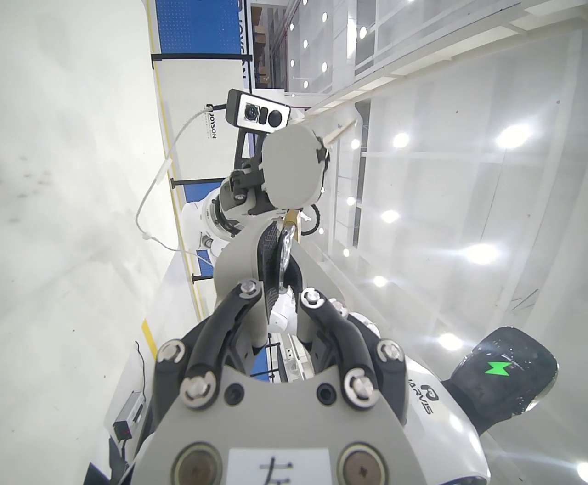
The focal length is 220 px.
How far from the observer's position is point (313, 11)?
4.62m

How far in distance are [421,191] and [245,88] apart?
134.30 inches

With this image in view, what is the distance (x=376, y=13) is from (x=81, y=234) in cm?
551.3

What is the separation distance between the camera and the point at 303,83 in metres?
5.64

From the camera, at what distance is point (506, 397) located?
41.9 cm

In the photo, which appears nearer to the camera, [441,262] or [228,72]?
[228,72]

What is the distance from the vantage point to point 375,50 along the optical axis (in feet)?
12.47

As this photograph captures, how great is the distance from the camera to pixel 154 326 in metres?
1.82

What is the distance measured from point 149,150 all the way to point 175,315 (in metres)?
2.38

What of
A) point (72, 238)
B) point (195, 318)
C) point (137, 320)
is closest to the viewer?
point (72, 238)

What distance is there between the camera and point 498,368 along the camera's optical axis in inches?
17.14

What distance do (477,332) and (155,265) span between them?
520.9cm

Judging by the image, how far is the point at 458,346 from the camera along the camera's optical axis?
3.79m

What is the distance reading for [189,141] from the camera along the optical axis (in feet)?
8.46

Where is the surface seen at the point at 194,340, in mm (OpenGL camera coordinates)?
(-33, -36, -79)

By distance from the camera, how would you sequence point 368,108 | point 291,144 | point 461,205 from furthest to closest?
point 368,108 → point 461,205 → point 291,144

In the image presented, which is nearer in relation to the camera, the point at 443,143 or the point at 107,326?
the point at 107,326

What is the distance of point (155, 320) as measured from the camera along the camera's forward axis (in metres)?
1.89

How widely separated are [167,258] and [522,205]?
4.47 metres

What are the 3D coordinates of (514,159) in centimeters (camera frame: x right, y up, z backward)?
(326.9, 118.4, -289.6)

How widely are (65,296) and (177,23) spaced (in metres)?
3.10

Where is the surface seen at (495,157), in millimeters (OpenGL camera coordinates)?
(3151, 1269, -3088)

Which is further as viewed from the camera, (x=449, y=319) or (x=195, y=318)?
(x=449, y=319)
